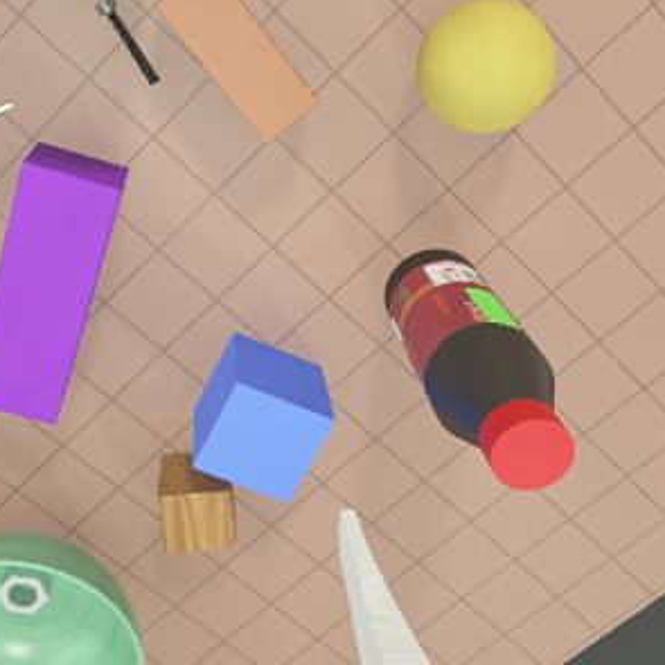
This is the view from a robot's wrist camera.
Question: Left or right of the gripper: the cube @ x=262, y=418?
Answer: Right, as far as I can tell.

Question: The cube @ x=262, y=418 is how far from the camera?
Answer: It's roughly 38.1 centimetres from the lens.

Question: Find the gripper-frame vertical offset from the pointing axis to the block @ x=237, y=50.
Answer: Around 5.6 centimetres up, I think.

Question: Quick check: fingertips to the block @ x=237, y=50, along the approach axis, how far?
Answer: Estimated 22.5 centimetres.

Question: Please estimate the fingertips' distance from the bolt @ x=127, y=39.
Answer: Looks like 26.2 centimetres.

Question: After a 10 centimetres push forward along its pointing axis, is the end effector still shy of the block @ x=46, y=280?
Answer: yes

Question: Estimate how far the bottle @ x=479, y=368 sits to the left or right of the gripper tips.
Answer: Maybe 11.2 centimetres to the right.

